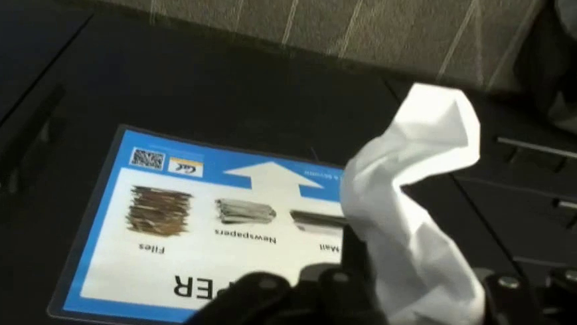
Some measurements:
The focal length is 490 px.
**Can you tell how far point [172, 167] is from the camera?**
roughly 41.9 cm

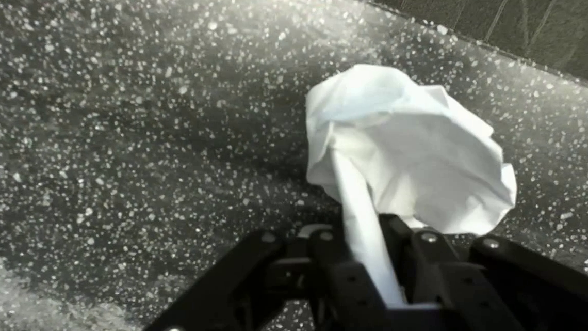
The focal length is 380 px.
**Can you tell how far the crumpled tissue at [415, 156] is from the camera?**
roughly 14.9 cm

